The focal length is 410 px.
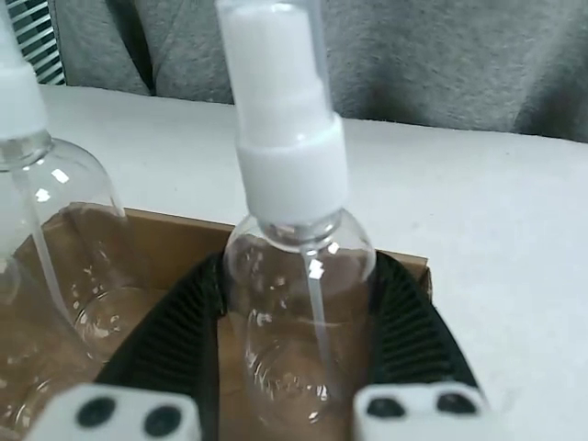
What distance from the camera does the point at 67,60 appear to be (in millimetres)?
343

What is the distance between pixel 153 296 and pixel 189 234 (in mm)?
39

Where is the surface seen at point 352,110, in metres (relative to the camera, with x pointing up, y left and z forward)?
(0.081, -0.037, 0.304)

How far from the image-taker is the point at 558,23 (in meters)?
0.23

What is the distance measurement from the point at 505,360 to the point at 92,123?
0.951 feet

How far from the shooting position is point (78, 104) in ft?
1.02

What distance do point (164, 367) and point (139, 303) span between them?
9.5 centimetres

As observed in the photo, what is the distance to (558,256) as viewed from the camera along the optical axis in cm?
20.2

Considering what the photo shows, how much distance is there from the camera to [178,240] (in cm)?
16.5

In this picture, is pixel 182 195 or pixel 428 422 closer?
pixel 428 422

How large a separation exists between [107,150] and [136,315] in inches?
5.61

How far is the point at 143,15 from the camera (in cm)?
30.0

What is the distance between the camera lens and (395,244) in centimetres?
21.1

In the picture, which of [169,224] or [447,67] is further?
[447,67]

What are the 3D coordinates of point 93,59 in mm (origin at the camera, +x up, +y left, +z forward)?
(130, 169, 335)

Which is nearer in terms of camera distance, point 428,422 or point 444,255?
point 428,422

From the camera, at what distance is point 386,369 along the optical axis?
0.283 feet

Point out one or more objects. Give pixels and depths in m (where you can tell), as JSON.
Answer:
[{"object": "box wall", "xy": [165, 228], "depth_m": 0.162}, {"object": "capped bottle", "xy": [298, 359]}]
